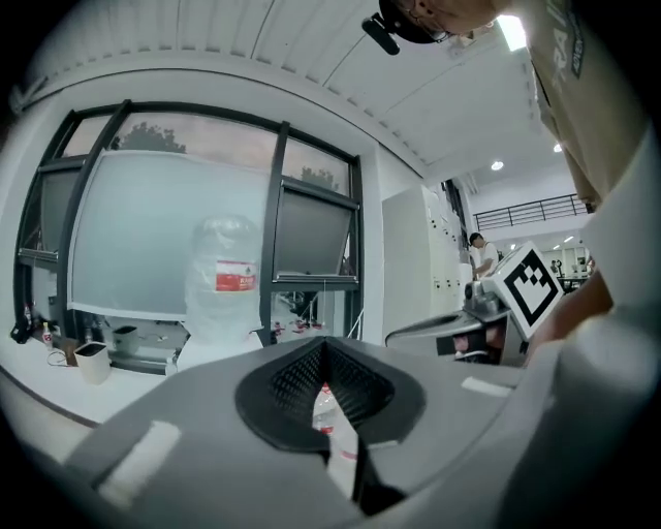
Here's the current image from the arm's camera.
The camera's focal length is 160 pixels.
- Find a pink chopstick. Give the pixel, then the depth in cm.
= Not visible
- What distance separates the surface at (427, 185) from the camera? Measure in cm.
= 214
- camera to the bottle at (221, 277) distance pls
Measure in cm.
= 44
